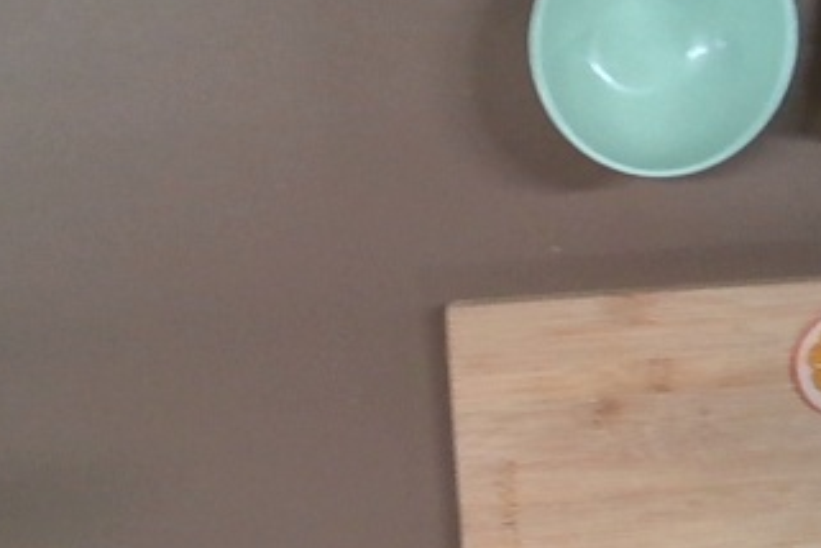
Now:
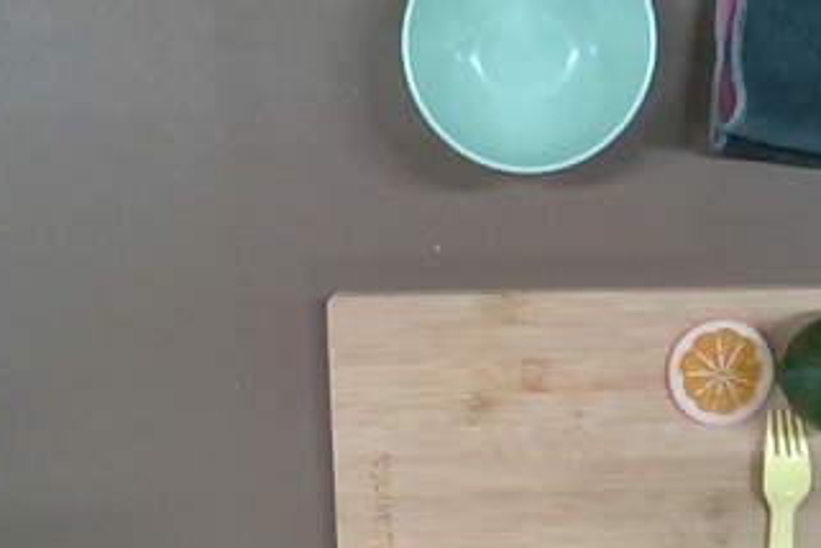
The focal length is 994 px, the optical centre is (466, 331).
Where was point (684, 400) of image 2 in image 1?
[811, 392]
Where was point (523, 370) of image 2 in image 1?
[648, 370]
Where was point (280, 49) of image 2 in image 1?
[386, 53]
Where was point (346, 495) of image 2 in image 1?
[472, 504]
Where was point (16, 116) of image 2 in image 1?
[112, 136]
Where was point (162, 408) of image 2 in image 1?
[278, 427]
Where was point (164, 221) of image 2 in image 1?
[273, 237]
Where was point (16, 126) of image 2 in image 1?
[112, 146]
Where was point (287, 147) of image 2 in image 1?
[398, 154]
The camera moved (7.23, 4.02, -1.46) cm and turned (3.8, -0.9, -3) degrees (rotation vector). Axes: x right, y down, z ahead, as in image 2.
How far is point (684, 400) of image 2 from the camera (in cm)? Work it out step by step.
In image 1: (811, 392)
Lens distortion: small
With the camera's turn undone = (811, 392) rotated by (-3.8, 0.9, 3) degrees = (826, 478)
Disparity in x = 826 - 684 = 142 px
Pixels from centre = 826 - 466 = 360 px
Depth = (focal length * move right - pixels from centre * move ahead) / disparity = (994 * 7.23 - 360 * (-1.46)) / 142 = (7186.62 - (-525.6)) / 142 = 7712.22 / 142 = 54.3 cm
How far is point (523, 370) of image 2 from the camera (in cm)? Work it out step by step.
In image 1: (648, 370)
Lens distortion: small
With the camera's turn undone = (648, 370) rotated by (-3.8, 0.9, 3) degrees = (661, 446)
Disparity in x = 661 - 523 = 138 px
Pixels from centre = 661 - 466 = 195 px
Depth = (focal length * move right - pixels from centre * move ahead) / disparity = (994 * 7.23 - 195 * (-1.46)) / 138 = (7186.62 - (-284.7)) / 138 = 7471.32 / 138 = 54.1 cm
